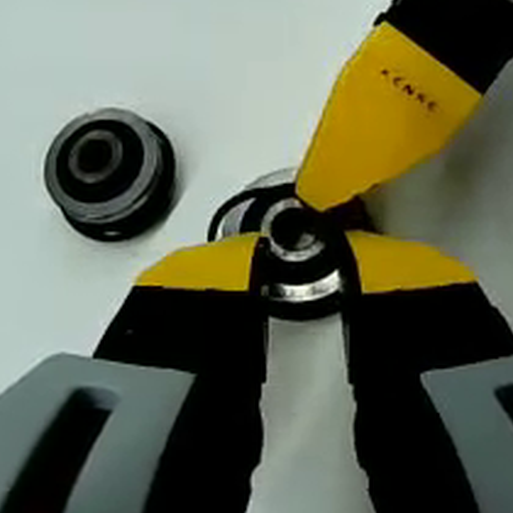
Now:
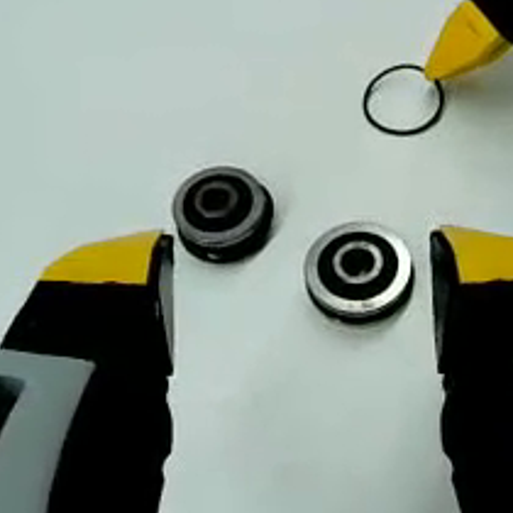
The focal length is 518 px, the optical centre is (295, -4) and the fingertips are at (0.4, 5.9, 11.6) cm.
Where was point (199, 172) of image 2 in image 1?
[77, 119]
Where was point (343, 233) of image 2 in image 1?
[265, 191]
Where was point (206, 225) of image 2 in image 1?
[86, 194]
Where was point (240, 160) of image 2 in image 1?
[129, 101]
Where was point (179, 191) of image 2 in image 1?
[52, 149]
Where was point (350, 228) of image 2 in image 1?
[275, 183]
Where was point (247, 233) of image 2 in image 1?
[141, 200]
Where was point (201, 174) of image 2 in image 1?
[79, 122]
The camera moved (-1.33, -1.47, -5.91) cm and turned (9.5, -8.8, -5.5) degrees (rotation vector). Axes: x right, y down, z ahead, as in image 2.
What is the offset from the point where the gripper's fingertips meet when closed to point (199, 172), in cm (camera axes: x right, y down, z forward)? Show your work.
Same point in image 1: (77, 119)
Lens distortion: too large to triangulate
Estimated depth ≈ 22.9 cm
Right of the camera ≈ -4.5 cm
Down from the camera ≈ 8.2 cm
Offset = (right, down, depth) − fingertips = (-4.5, 8.2, 22.9) − (0.4, 5.9, 11.6) = (-4.9, 2.3, 11.3) cm
Between the fingers? no
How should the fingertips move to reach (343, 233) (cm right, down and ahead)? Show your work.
Same point in image 1: (265, 191)
Lens distortion: too large to triangulate
Estimated depth ≈ 19.4 cm
Right of the camera ≈ 1.9 cm
Down from the camera ≈ 9.6 cm
Offset = (right, down, depth) − fingertips = (1.9, 9.6, 19.4) − (0.4, 5.9, 11.6) = (1.5, 3.7, 7.8) cm
Between the fingers? no
